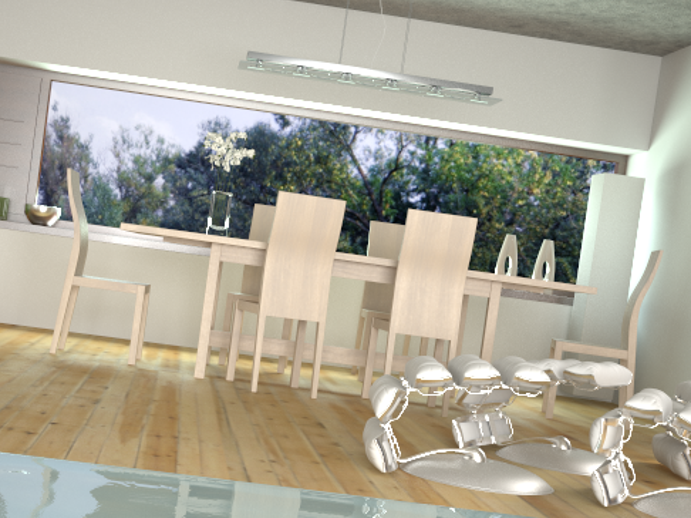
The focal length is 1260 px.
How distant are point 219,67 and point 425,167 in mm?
1700

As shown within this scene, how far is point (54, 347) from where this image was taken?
6822mm

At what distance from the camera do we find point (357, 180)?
9201 millimetres

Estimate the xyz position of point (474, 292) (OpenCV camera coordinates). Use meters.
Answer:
(0.68, 0.18, 6.73)

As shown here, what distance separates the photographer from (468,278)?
6.72m

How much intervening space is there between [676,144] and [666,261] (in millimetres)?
788

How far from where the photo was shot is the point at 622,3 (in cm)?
763

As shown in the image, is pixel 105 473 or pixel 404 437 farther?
pixel 404 437

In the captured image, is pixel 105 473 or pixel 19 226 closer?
pixel 105 473

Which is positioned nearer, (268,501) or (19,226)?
(268,501)

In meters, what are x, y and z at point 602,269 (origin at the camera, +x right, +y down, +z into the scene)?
(1.71, 0.08, 8.56)

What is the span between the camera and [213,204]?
7.03 m

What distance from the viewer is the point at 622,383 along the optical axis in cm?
526

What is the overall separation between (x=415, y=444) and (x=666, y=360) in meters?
3.48

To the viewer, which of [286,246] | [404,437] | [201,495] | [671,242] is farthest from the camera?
[671,242]

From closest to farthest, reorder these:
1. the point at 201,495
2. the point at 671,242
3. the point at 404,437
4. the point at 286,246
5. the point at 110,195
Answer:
the point at 201,495, the point at 404,437, the point at 286,246, the point at 671,242, the point at 110,195

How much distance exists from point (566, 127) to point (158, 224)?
2.96 m

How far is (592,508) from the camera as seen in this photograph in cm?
416

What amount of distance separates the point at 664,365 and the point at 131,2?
14.0ft

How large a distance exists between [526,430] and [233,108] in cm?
379

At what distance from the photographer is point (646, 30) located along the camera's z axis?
827 centimetres

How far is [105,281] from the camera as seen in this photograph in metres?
6.83

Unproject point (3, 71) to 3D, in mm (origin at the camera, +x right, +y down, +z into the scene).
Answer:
(-2417, -1321, 8847)
